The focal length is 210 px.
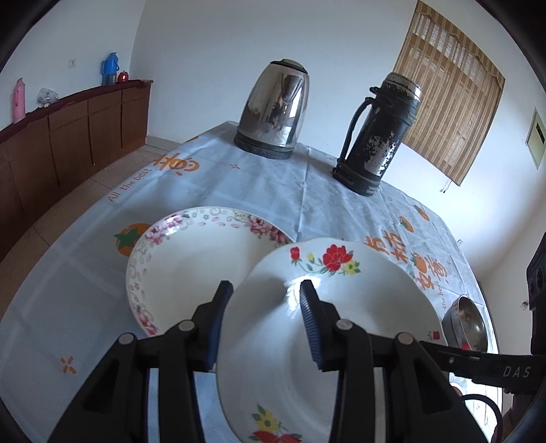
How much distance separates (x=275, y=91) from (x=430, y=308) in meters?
0.473

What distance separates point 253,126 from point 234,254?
0.351 meters

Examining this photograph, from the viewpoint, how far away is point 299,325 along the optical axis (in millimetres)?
128

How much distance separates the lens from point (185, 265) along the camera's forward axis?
0.199m

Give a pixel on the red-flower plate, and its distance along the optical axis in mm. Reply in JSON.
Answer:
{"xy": [392, 301], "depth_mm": 148}

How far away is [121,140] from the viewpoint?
1588mm

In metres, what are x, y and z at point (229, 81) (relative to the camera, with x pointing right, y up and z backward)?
(-0.325, 1.326, -1.458)

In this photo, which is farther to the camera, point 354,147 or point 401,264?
point 354,147

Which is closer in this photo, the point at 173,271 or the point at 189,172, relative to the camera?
the point at 173,271

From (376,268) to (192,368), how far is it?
15.3 centimetres

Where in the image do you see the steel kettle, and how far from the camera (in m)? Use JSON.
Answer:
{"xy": [273, 112], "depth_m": 0.422}

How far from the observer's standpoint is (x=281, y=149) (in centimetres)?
47.8

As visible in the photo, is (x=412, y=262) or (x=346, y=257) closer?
(x=346, y=257)

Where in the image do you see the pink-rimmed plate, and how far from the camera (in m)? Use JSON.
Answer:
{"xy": [191, 259], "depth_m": 0.207}

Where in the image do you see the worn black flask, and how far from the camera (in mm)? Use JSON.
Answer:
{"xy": [375, 136], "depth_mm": 400}

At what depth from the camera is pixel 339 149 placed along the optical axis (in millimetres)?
1620

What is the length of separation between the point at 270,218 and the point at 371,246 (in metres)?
0.188

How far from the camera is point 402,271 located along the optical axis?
151 mm

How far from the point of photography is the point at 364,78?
1.177 m

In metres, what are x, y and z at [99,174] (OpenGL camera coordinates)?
(-1.576, 0.556, -1.442)

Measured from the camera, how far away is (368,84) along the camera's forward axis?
1198 mm
